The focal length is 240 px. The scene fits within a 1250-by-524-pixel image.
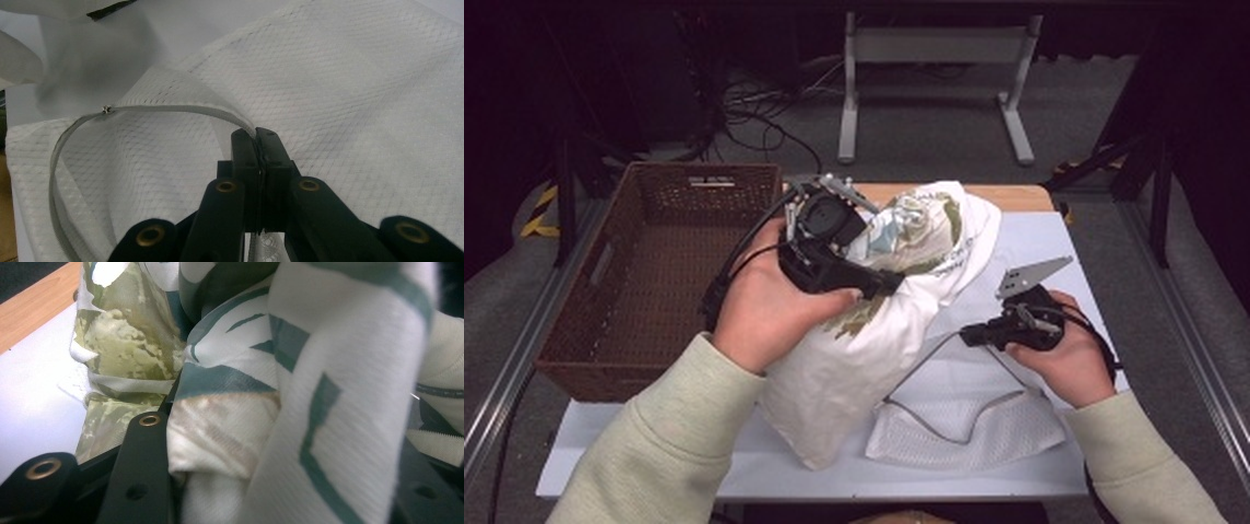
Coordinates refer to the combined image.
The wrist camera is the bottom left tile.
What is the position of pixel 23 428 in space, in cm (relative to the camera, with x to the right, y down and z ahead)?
(-27.3, 4.6, 30.8)

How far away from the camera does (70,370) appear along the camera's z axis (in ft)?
1.141

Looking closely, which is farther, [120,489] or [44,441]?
[44,441]

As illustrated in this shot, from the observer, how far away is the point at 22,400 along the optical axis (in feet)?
1.056

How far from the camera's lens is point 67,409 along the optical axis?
1.068ft

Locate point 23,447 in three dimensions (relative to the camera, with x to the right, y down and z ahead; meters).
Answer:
(-0.265, 0.069, 0.299)

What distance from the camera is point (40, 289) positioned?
41.1cm

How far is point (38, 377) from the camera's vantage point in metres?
0.337

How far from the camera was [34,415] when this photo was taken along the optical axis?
31.7 cm

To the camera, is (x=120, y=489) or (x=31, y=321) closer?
(x=120, y=489)

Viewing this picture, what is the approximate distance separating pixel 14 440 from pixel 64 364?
11.9 cm

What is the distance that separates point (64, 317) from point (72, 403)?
0.510ft

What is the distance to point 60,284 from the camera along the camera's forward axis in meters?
0.421

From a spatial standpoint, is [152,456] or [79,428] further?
[79,428]

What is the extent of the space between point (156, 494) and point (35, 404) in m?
0.367

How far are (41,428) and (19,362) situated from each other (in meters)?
0.112

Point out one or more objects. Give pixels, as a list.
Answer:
- cloth (328, 371)

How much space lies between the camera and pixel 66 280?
0.426 meters
